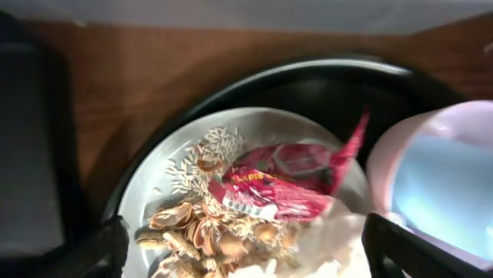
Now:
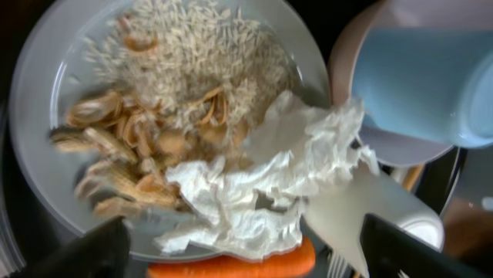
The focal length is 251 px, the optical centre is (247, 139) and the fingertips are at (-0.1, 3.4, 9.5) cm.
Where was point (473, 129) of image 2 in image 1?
out of view
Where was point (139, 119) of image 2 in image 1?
[204, 224]
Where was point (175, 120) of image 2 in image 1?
[234, 227]
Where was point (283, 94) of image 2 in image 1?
[326, 201]
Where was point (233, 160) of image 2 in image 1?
[282, 259]
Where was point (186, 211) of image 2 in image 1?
out of view
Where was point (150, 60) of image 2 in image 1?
[215, 176]
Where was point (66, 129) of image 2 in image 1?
[148, 230]
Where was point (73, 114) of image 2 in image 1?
[154, 218]
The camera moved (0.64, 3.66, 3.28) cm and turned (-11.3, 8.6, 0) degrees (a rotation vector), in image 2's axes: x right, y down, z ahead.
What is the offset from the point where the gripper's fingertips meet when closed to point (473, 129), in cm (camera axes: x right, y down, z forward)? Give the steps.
In image 1: out of view, so can't triangulate
Estimated depth ≈ 12.2 cm
Right of the camera = (x - centre x) · depth / focal length = (473 - 247) · 12.2 / 251 = 11.0 cm
Down from the camera = (y - centre y) · depth / focal length = (129 - 139) · 12.2 / 251 = -0.5 cm
From the fingertips = (right, down, depth) - fingertips = (11.0, -0.5, 12.2) - (-0.1, 3.4, 9.5) = (11.1, -3.9, 2.7) cm
Is that point where the fingertips would close? no
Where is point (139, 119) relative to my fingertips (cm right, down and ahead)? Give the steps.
In image 1: (204, 224)
Lens distortion: small
Without the rotation = (204, 224) rotated by (11.3, -8.6, 0) degrees = (167, 174)
Shift in y = 174 - 119 = 55 px
Pixels from centre = 174 - 139 = 35 px
Depth = (focal length · move down - pixels from centre · move ahead) / shift = (251 · 3.66 - 35 · 3.28) / 55 = (918.66 - 114.8) / 55 = 803.86 / 55 = 14.6 cm
Right of the camera = (x - centre x) · depth / focal length = (139 - 247) · 14.6 / 251 = -6.3 cm
Down from the camera = (y - centre y) · depth / focal length = (119 - 139) · 14.6 / 251 = -1.2 cm
From the fingertips = (right, down, depth) - fingertips = (-6.3, -1.2, 14.6) - (-0.1, 3.4, 9.5) = (-6.2, -4.6, 5.1) cm
Is that point where the fingertips would close? no
